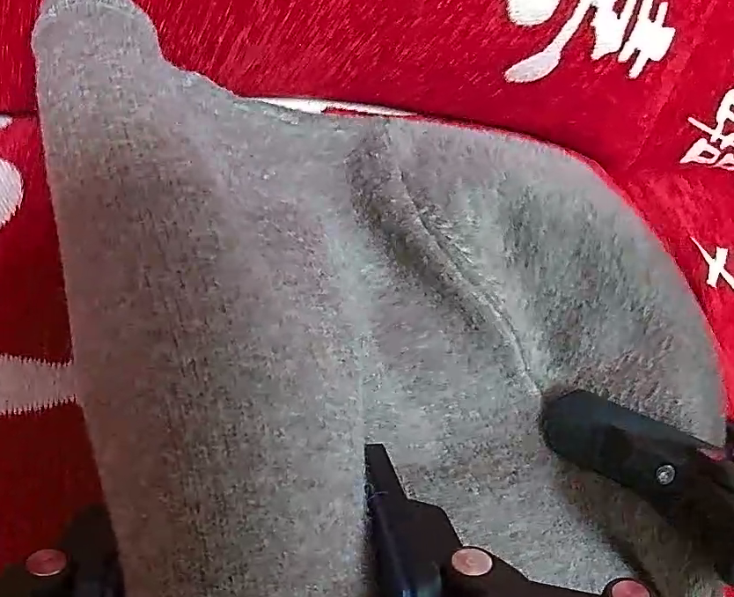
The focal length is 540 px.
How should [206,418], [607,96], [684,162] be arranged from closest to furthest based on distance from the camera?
[206,418], [607,96], [684,162]

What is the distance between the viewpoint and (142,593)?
0.07 meters

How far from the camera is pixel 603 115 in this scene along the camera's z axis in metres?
0.36

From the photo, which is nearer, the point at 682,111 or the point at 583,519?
the point at 583,519

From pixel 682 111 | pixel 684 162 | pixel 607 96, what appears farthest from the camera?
pixel 684 162

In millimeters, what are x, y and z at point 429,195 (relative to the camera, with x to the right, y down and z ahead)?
(20, -31, 164)

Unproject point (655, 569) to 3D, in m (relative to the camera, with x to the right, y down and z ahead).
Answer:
(0.085, 0.073, 0.124)

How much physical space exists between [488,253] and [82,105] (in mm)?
114

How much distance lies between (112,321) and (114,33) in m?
0.09

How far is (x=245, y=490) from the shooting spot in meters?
0.08

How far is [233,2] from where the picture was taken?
19.7cm

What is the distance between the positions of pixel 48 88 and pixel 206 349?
76 mm

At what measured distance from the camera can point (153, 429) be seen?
7.5cm

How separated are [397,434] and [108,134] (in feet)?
0.31

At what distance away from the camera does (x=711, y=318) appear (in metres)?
0.40

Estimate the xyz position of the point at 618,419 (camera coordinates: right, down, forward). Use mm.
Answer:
(69, 31, 132)

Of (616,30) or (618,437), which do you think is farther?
(616,30)

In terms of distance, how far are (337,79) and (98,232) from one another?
0.692 ft

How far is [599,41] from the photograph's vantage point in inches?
11.11

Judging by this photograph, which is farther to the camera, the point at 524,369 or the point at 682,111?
the point at 682,111

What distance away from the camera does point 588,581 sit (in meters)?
0.12

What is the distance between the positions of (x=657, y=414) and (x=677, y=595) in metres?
0.05

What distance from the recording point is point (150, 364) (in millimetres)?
78
